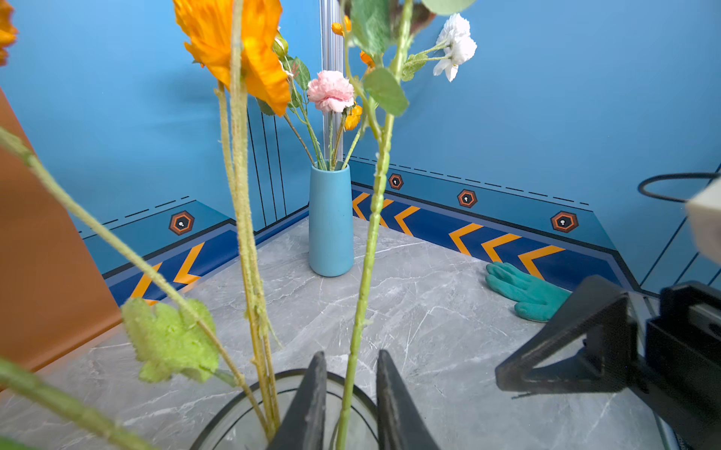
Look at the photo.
**Question:** Once the picture is rotated 180 degrees, which would have the smaller top-origin y pixel value, the vase at [331, 255] or the green stem at [404, 42]?
**Answer:** the vase

**Question:** If a torch held at the camera lights two identical objects, which ends up lit more weakly, the green stem at [404, 42] or the vase at [331, 255]?
**Answer:** the vase

**Question:** Scanning the photo bottom row first and moving up, which gets encountered earlier, the green stem at [404, 42] or the vase at [331, 255]?
**Answer:** the vase

**Question:** Would the lens need a longer focus distance for the vase at [331, 255] than for the green stem at [404, 42]?
**Answer:** yes

